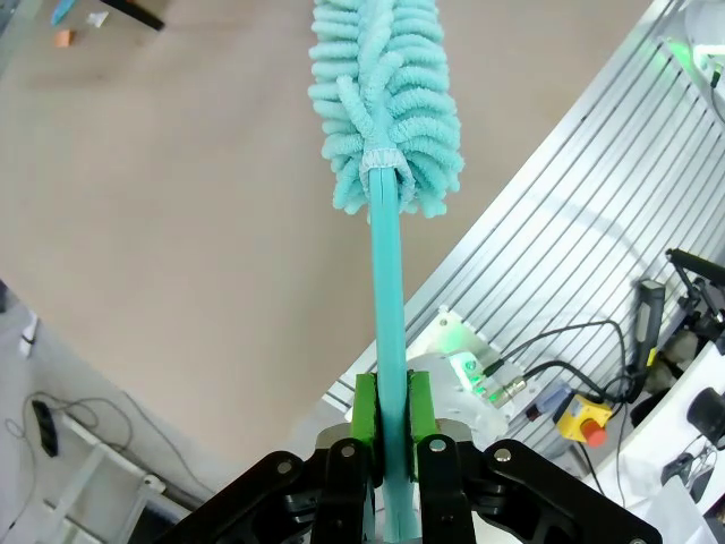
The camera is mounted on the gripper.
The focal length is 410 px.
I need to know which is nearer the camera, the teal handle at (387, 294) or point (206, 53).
teal handle at (387, 294)
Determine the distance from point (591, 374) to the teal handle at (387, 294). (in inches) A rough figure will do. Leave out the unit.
26
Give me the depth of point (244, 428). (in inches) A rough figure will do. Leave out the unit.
19
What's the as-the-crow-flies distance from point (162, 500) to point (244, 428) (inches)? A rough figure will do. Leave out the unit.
59
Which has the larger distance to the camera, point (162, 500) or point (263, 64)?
point (162, 500)
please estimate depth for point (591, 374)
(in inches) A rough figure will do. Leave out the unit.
26
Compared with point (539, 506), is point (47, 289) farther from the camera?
Yes.
